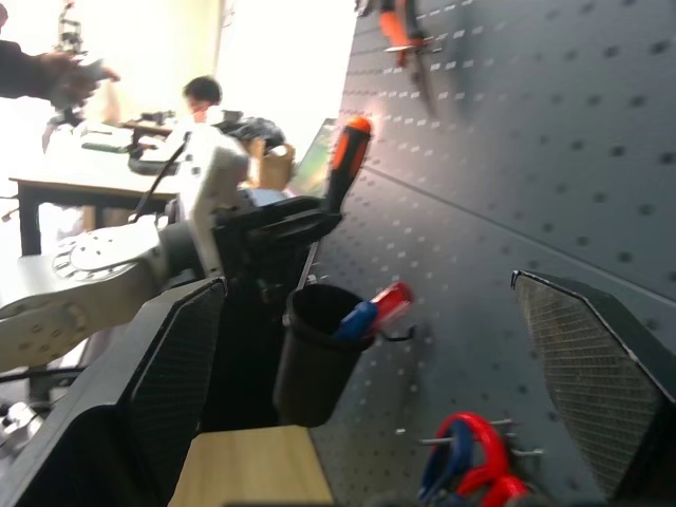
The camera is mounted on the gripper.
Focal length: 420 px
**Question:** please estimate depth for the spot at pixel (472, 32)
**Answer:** 33.1 cm, roughly.

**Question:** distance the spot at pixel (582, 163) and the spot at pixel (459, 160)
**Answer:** I'd say 11.2 cm.

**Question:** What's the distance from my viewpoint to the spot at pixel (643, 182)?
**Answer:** Looks like 20.5 cm.

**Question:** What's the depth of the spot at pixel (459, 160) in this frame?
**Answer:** Depth: 33.9 cm.

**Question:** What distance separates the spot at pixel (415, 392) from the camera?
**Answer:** The spot at pixel (415, 392) sits about 37.1 cm away.

